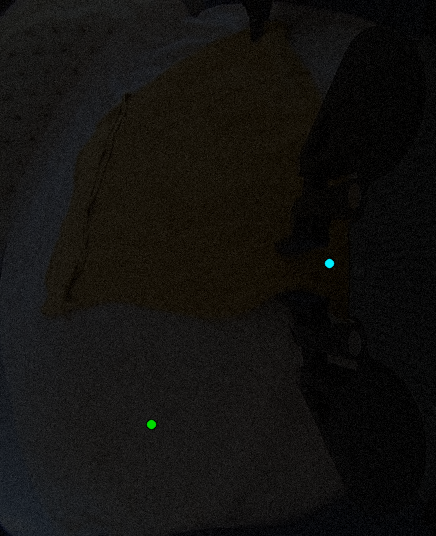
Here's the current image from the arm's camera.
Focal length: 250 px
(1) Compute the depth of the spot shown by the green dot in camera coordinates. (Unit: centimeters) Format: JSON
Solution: {"estimate_cm": 16.7}
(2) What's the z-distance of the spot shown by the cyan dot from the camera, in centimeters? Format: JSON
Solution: {"estimate_cm": 12.7}
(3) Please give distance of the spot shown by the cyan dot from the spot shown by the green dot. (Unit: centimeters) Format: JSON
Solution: {"estimate_cm": 17.7}
